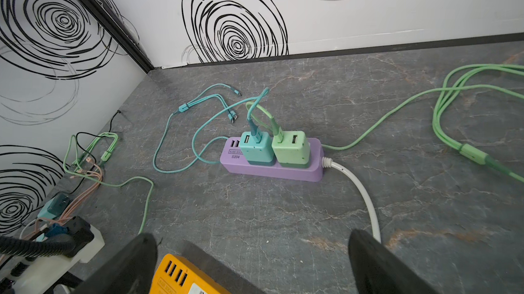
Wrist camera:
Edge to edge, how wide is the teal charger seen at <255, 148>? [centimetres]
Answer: 4.1 centimetres
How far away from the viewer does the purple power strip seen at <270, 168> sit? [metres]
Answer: 0.296 metres
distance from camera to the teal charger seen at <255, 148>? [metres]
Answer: 0.267 metres
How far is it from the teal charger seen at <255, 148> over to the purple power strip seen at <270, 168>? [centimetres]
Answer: 4.8 centimetres
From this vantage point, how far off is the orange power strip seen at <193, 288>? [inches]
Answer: 9.6 inches
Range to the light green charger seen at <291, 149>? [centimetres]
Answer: 24.9 centimetres
